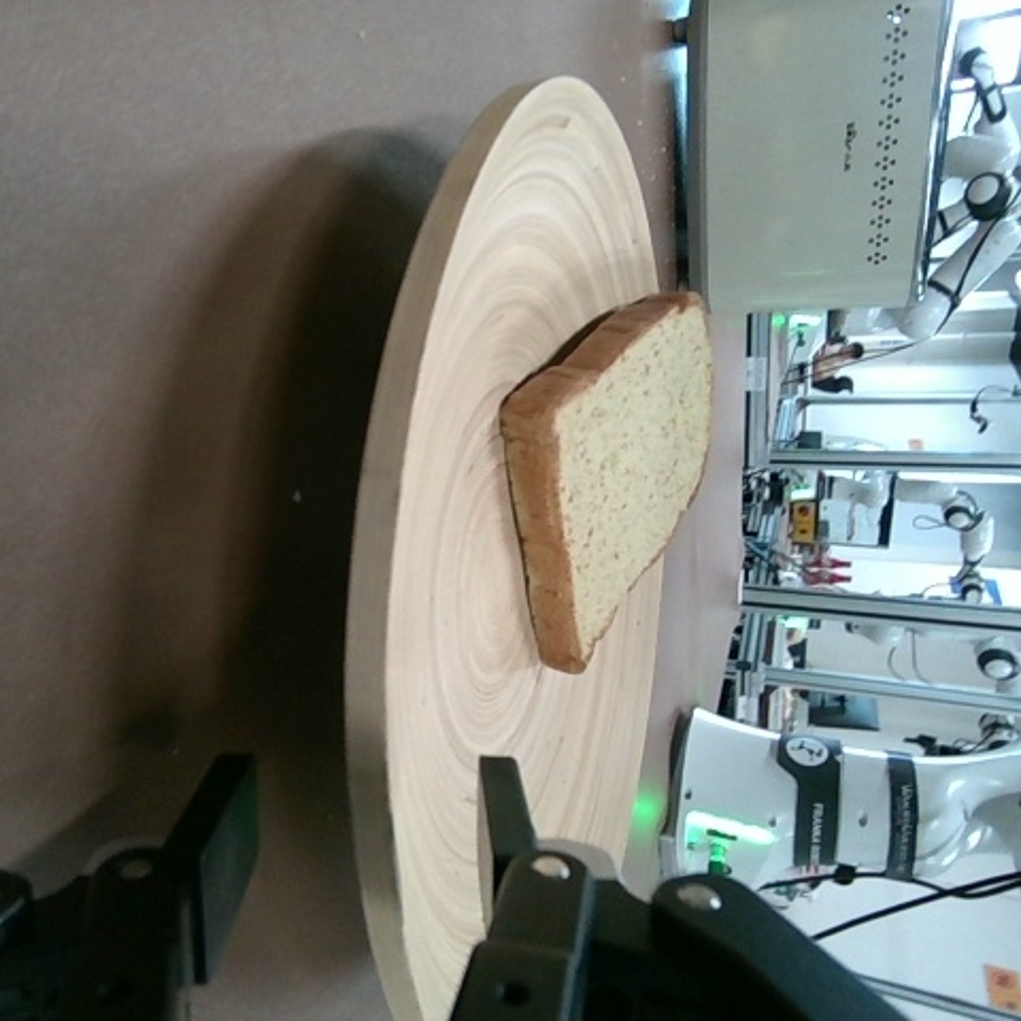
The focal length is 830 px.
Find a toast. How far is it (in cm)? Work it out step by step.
Position in the image: (615, 469)
Opposite edges: (605, 313), (605, 632)
Size in the image = 632 - 313 = 319 px
Actual size ≈ 12.5 cm
Distance from the camera = focal length * actual size / size in the image = 830 * 12.5 / 319 = 32.5 cm
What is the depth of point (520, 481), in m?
0.272
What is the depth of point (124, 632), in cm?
15.0
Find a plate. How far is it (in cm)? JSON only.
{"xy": [443, 641], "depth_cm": 24.2}
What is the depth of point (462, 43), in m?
0.270
